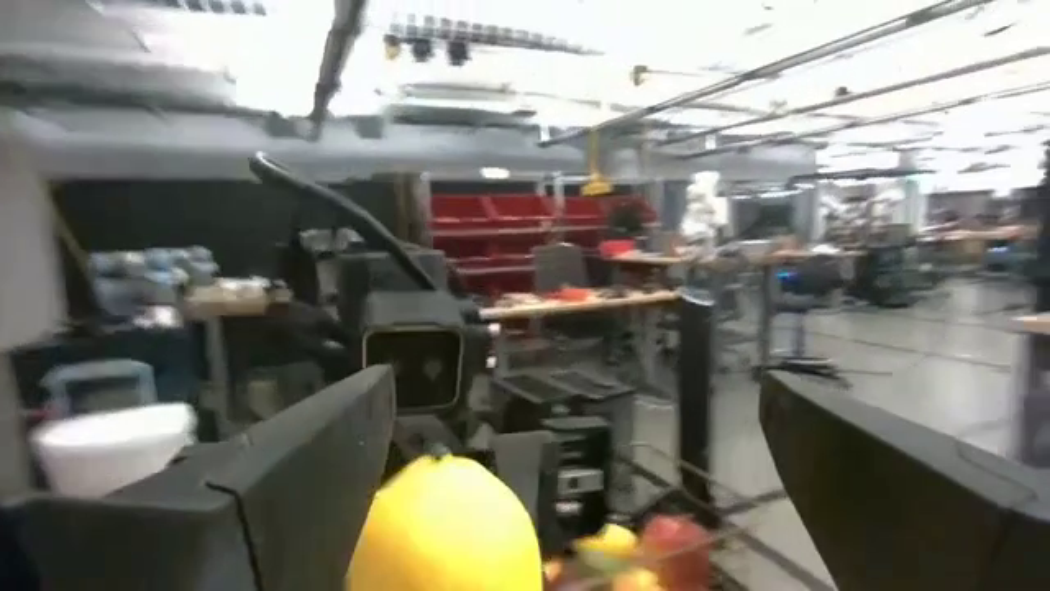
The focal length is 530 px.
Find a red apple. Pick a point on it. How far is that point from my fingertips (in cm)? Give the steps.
Where the fingertips would meet: pixel (579, 388), depth ≈ 10.9 cm
Red apple: pixel (676, 540), depth ≈ 56.1 cm
Forward = object depth - fingertip depth = 56.1 - 10.9 = 45.2 cm
Right of the fingertips ≈ 14.7 cm
Down from the fingertips ≈ 24.0 cm
Distance = √(forward² + right² + down²) = √(45.2² + 14.7² + 24.0²) = 53.2 cm
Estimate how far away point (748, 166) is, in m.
5.586
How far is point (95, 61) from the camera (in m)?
3.472
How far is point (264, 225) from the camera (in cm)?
417.0
